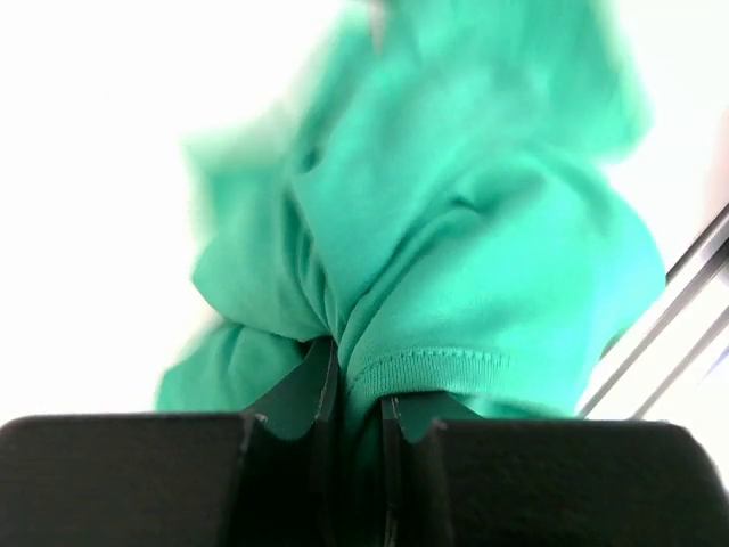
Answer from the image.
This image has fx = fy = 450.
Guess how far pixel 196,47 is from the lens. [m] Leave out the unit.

0.25

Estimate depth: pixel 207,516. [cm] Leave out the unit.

3

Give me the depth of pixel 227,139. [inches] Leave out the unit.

10

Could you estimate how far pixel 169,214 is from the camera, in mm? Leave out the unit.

263

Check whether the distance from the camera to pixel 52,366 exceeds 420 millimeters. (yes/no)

no

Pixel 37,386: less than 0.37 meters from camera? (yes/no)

yes

